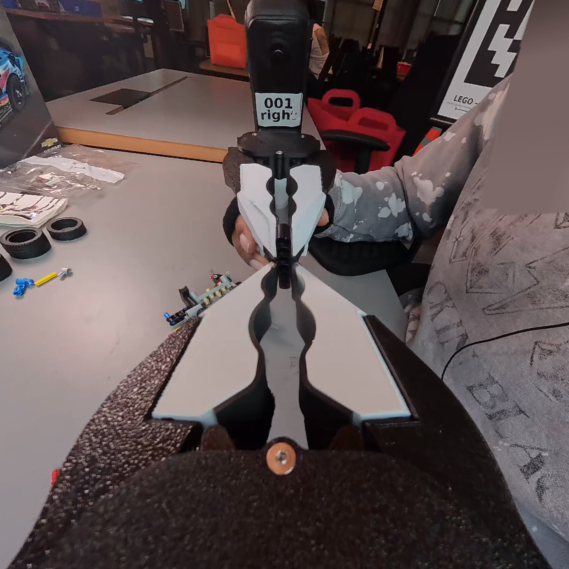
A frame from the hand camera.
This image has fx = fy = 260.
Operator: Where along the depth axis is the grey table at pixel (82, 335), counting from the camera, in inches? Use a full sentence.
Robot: The range from the camera to the grey table at pixel (82, 335) is 10.7 inches.
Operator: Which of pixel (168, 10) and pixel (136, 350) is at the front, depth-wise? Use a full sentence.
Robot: Measured from the camera, the closer of pixel (168, 10) and pixel (136, 350) is pixel (136, 350).
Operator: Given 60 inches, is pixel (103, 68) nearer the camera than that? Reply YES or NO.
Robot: NO.
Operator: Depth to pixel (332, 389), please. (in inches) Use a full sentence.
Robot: The distance from the camera to pixel (332, 389) is 2.7 inches.
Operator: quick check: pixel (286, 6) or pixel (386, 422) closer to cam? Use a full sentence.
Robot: Between pixel (286, 6) and pixel (386, 422), the one more in the foreground is pixel (386, 422).
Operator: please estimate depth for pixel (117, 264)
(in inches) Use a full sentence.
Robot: The z-distance from the camera to pixel (117, 264) is 14.0 inches.
